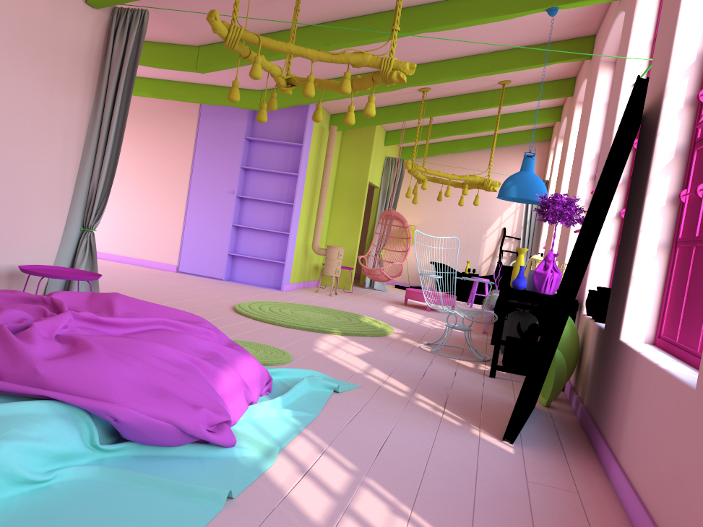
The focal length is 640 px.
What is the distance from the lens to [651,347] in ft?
12.1

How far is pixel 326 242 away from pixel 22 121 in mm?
7621

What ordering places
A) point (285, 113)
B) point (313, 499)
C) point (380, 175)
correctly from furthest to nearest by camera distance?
point (380, 175) → point (285, 113) → point (313, 499)

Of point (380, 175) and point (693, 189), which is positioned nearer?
point (693, 189)

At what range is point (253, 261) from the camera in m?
10.5

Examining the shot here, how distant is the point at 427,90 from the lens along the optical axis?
10.2m

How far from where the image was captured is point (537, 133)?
47.1 ft

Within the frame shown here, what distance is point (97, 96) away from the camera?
574cm

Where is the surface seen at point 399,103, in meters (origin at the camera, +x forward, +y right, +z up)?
(10.90, 0.81, 2.72)

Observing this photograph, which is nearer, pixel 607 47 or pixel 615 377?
pixel 615 377

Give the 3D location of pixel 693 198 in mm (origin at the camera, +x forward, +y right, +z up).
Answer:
(3609, 1929, 369)

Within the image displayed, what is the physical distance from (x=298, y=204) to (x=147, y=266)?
2.76 meters

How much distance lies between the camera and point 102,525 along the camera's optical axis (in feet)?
6.98

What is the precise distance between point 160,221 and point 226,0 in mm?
5115

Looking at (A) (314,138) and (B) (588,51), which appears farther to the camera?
(A) (314,138)

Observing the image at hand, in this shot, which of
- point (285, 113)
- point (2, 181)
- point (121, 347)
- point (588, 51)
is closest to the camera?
point (121, 347)

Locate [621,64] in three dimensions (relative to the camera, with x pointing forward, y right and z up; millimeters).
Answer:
(5675, 2393, 1762)

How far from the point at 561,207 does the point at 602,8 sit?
3209 mm

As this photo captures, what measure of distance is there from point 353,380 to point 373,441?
1.38 m

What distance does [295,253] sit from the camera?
10497 mm

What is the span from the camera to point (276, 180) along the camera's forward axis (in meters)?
10.4

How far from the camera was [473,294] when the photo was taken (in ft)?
41.4

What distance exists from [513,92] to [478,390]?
6.84m
